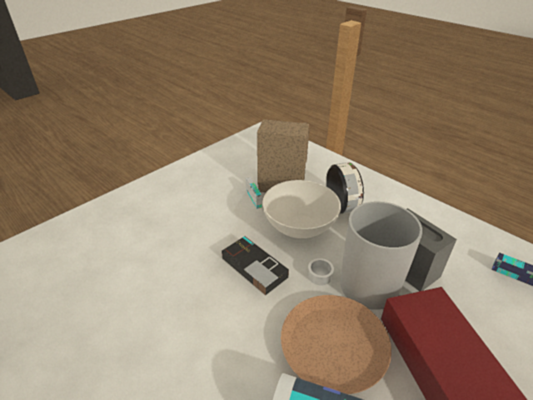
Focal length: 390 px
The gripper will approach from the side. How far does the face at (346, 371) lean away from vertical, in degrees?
90
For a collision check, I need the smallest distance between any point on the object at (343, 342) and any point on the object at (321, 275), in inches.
1
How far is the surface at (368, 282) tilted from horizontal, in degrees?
88
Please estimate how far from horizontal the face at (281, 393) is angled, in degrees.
5
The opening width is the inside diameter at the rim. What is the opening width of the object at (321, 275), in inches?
1
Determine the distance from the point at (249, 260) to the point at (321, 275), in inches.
4
